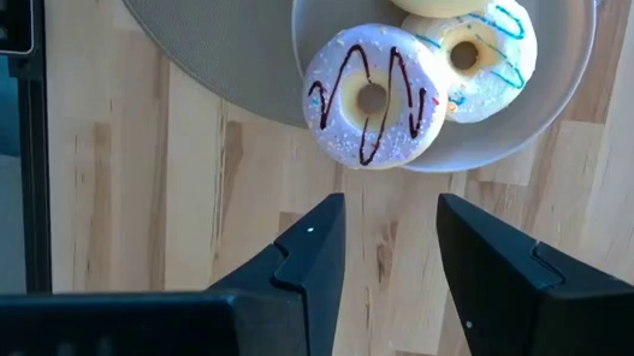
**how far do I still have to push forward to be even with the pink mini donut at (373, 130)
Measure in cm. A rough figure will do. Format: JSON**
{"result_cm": 12}

